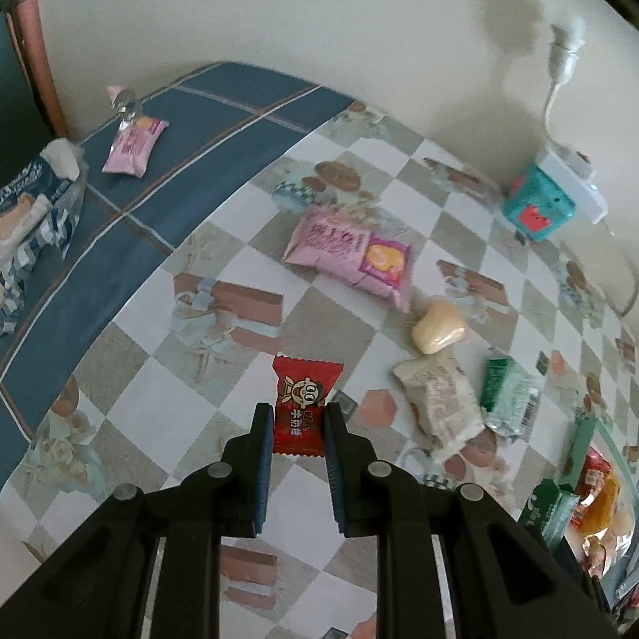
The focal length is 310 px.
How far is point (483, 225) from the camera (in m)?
0.302
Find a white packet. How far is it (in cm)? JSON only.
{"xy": [441, 399], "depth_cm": 20.9}
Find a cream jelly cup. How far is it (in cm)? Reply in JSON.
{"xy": [436, 333], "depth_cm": 21.7}
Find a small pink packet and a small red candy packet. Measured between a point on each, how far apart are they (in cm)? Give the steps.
Small pink packet: at (134, 143), depth: about 24.5 cm
Small red candy packet: at (302, 403), depth: about 12.0 cm
Gap across the image: about 28.7 cm
Depth gap = 24.5 - 12.0 = 12.5 cm
Straight-line distance = sqrt(gap across the image^2 + depth gap^2) = sqrt(28.7^2 + 12.5^2) = 31.3 cm
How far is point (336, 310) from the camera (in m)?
0.242
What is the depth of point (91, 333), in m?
0.211
